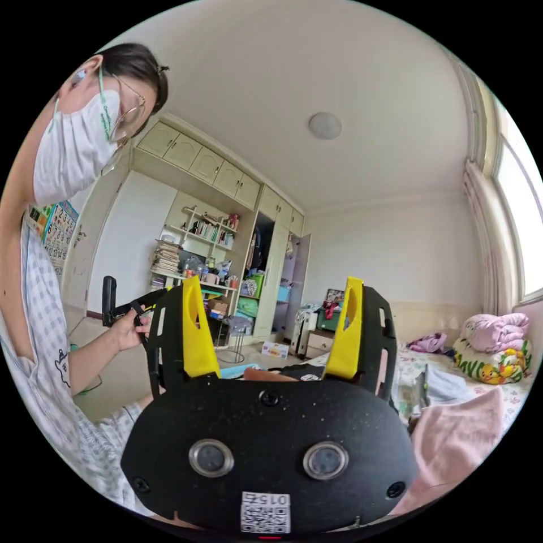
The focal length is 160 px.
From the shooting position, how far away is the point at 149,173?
5.375 ft

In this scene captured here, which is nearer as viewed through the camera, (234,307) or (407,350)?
(407,350)

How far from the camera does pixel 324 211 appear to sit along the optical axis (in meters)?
3.08

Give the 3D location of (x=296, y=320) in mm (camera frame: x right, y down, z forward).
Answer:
(375, 711, 2421)

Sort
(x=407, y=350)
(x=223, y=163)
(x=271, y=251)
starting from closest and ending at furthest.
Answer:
(x=407, y=350) < (x=223, y=163) < (x=271, y=251)

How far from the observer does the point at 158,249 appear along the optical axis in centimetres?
162.2

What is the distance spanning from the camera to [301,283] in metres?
3.02

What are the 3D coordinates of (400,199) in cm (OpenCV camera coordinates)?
(226.3, -134.5, 207.6)

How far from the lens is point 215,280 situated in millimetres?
2175

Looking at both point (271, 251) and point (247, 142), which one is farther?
point (271, 251)

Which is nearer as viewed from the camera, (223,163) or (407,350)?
(407,350)

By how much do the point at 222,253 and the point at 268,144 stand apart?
1.92 metres

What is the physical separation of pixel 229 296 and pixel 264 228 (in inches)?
55.44

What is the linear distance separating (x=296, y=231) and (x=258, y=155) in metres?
1.65

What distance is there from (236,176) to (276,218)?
3.421 ft

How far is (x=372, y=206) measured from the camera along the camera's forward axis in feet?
7.98

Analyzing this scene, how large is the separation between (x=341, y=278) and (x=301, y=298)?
0.82 metres

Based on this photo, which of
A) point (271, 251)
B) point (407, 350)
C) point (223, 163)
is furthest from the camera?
point (271, 251)

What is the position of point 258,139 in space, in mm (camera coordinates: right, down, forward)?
(-197, -1909, 1750)

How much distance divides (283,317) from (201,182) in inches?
110.71

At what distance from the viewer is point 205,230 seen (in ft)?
7.67

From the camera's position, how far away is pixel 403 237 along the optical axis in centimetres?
201.0

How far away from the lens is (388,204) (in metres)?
2.23
